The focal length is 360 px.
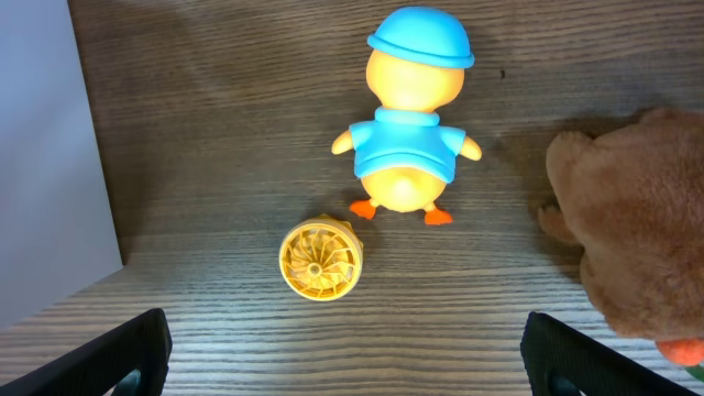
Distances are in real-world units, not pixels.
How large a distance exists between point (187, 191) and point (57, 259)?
0.265 feet

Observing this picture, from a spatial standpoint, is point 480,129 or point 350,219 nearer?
point 480,129

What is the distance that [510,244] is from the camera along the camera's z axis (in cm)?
22.4

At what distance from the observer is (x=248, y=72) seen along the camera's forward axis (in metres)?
0.224

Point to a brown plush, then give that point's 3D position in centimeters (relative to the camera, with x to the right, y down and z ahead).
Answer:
[638,232], at (12.3, 1.5, 14.9)

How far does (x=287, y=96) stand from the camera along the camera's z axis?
0.223 metres

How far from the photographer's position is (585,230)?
0.172 m

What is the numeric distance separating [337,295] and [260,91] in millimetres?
136

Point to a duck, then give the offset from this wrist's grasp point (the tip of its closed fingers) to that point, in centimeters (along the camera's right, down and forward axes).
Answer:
(407, 144), offset (2.9, -6.1, 8.3)

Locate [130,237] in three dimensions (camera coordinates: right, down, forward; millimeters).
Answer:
(-158, 29, 256)

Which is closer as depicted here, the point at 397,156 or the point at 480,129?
the point at 397,156

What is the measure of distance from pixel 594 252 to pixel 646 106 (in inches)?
3.72

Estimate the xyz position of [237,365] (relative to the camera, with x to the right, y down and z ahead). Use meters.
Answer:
(-0.084, 0.127, 0.266)

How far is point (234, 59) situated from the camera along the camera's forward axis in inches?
8.79

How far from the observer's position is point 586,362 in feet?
0.230

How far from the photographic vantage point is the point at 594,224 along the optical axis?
166 millimetres

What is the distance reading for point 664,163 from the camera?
0.464 feet

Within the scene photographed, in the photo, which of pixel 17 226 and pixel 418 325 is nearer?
pixel 17 226

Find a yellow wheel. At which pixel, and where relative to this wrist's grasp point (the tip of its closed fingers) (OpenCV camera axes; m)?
(320,261), offset (-0.017, 0.004, 0.122)

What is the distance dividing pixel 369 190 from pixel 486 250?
0.302ft
